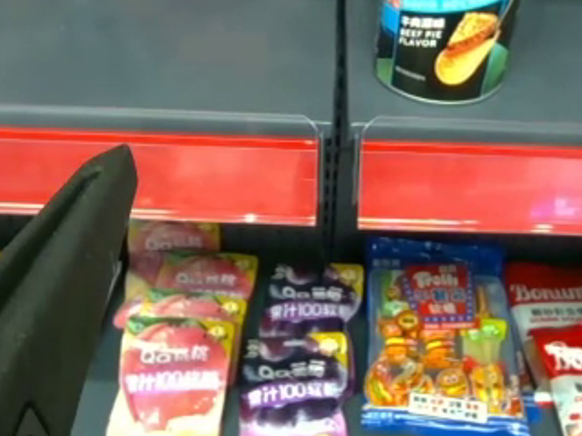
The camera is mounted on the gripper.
which is deeper the spot at pixel (303, 411) or the spot at pixel (407, 8)
Tell me briefly. the spot at pixel (303, 411)
What is the distance between the camera and the spot at pixel (117, 415), in cm? Tell me briefly. Around 59.8 cm.
Is distance camera to the spot at pixel (340, 150) smaller than 70 cm? (Y/N) Y
Which has the larger distance to the camera, the rail located at (509, 190) or the spot at pixel (508, 411)? Tell me briefly. I think the spot at pixel (508, 411).
camera to the spot at pixel (123, 382) distance pls
(Unit: cm) Tell me briefly. Close to 61.3 cm.
Less than 45 cm from the camera: is that where the spot at pixel (218, 345) is? (Y/N) N
Tell me how far it is between the rail located at (509, 190) and the spot at pixel (340, 150). (Unit: cm) Tell me briefly. Just about 7.7 cm.
Kindly provide the distance between the spot at pixel (303, 411) and the spot at pixel (117, 415). (Unit: cm) Tell me briefly. I get 18.1 cm.
